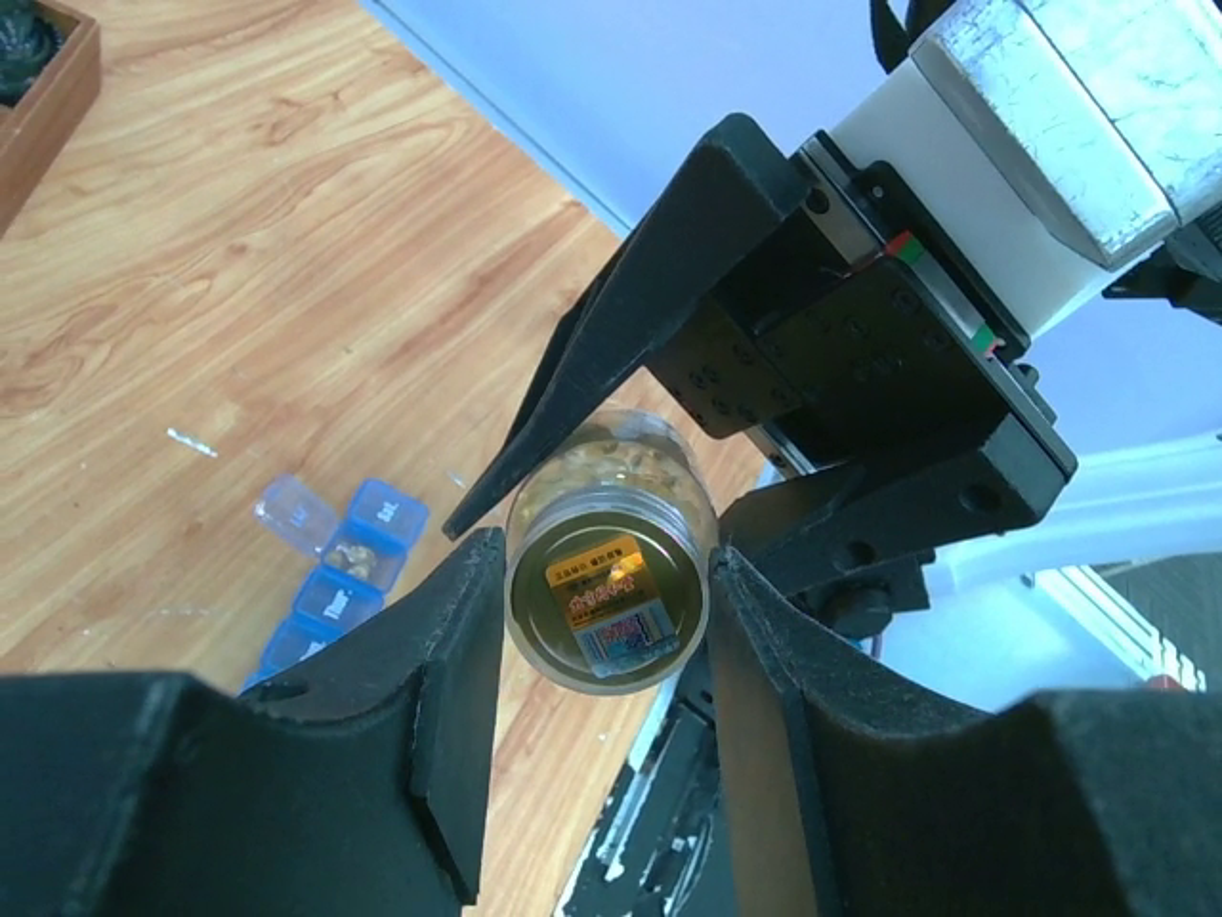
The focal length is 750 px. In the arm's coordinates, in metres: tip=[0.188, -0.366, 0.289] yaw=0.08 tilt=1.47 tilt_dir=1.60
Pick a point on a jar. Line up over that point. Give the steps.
Jar: at (613, 524)
Going straight down, the gripper lands at: (619, 558)
Offset right in the image ~ -0.008 m
Offset up in the image ~ 0.001 m
Image right, in the arm's axes = (cos(yaw), sin(yaw)) = (cos(0.08), sin(0.08)) = (0.997, 0.080)
Image up, in the arm's axes = (-sin(yaw), cos(yaw)) = (-0.080, 0.997)
Move = offset right * image right + offset up * image up = -0.008 * (0.997, 0.080) + 0.001 * (-0.080, 0.997) = (-0.008, 0.000) m
New position = tip + move = (0.188, -0.366) + (-0.008, 0.000) = (0.180, -0.366) m
Distance to move = sqrt((-0.008)**2 + 0.000**2) = 0.008 m
Already lined up (within 0.02 m)? 0.008 < 0.02, so yes
